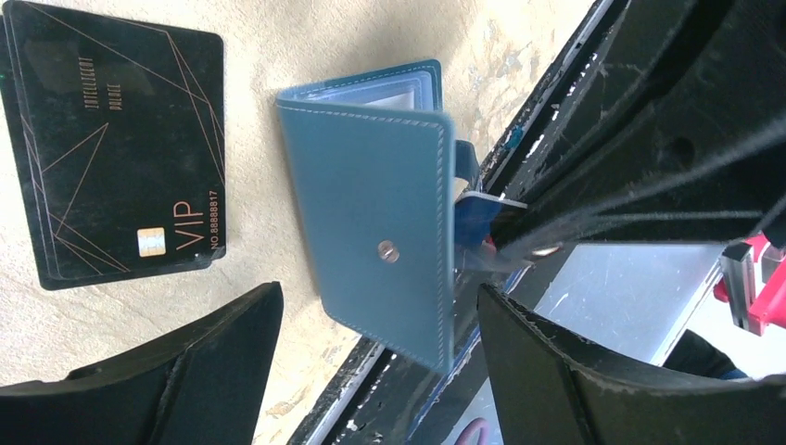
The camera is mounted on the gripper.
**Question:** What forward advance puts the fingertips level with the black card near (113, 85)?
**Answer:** Still 3.6cm.

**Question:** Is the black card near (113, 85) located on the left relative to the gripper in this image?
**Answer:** yes

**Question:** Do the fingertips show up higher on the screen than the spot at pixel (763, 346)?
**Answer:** Yes.

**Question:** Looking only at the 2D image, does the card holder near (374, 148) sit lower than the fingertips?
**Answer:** No.

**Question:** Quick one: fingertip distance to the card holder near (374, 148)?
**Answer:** I estimate 5.3cm.

